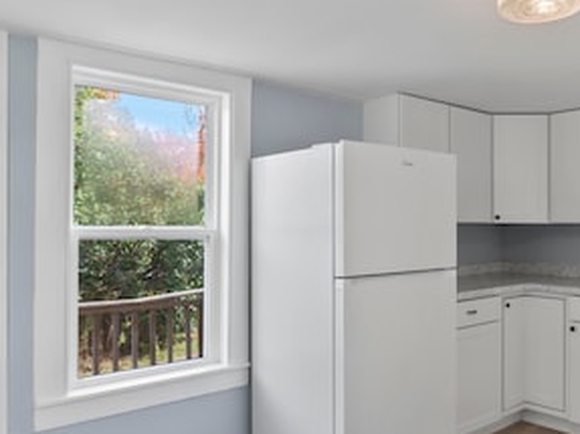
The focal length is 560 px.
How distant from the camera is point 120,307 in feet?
9.15

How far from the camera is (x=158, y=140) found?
114 inches

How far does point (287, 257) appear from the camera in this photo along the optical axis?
8.88 ft

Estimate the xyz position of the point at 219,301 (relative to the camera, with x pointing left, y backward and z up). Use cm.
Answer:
(35, -300, -45)

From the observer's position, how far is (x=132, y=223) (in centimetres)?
281

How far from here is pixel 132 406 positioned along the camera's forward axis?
8.75ft

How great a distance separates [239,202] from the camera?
3.00 meters

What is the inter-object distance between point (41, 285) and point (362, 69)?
70.1 inches

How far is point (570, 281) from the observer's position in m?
3.75

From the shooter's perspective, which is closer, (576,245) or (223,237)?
(223,237)

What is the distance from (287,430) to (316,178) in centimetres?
121

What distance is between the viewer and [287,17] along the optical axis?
2193mm

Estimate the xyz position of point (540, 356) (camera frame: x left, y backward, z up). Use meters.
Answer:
(-1.62, -3.39, -0.90)

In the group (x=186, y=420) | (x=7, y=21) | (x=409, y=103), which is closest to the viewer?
(x=7, y=21)

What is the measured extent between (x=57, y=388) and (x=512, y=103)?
9.82ft

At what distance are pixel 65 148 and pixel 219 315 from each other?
1.08 metres

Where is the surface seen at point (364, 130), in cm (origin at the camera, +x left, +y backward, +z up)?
(-50, -355, 55)

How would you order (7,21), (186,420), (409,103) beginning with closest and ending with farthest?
(7,21)
(186,420)
(409,103)

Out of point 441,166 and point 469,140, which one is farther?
point 469,140

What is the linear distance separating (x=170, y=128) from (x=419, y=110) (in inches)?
57.8

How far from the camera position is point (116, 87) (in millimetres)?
2792

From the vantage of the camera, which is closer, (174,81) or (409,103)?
(174,81)

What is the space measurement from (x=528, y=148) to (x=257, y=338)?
2272mm
